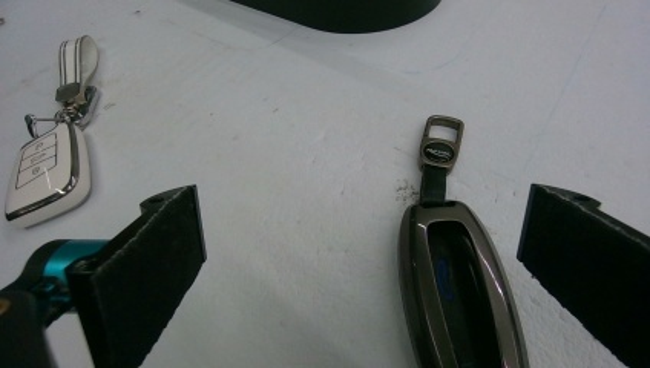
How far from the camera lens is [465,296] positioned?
0.131 m

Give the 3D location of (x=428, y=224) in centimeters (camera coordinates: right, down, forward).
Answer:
(4.4, 1.7, 14.1)

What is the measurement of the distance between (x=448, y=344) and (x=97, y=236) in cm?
17.7

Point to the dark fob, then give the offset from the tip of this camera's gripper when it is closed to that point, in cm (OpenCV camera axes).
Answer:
(462, 293), offset (4.6, 3.5, 2.0)

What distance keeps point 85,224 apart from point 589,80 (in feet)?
1.030

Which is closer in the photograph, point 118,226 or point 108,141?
point 118,226

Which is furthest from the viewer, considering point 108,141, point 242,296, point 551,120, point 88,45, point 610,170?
point 88,45

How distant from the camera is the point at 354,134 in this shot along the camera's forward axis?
201 millimetres

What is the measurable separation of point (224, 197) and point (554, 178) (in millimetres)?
174

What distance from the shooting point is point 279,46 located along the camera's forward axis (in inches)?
10.43

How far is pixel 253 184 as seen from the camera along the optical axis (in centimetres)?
18.6

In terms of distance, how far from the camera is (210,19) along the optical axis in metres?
0.302

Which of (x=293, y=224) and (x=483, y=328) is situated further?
(x=293, y=224)

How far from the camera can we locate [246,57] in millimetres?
261

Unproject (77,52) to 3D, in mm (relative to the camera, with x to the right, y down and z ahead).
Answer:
(-192, -103, 258)

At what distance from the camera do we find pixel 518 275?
14.4cm

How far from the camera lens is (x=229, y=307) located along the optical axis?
14.7 centimetres

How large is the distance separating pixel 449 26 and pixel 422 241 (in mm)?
200
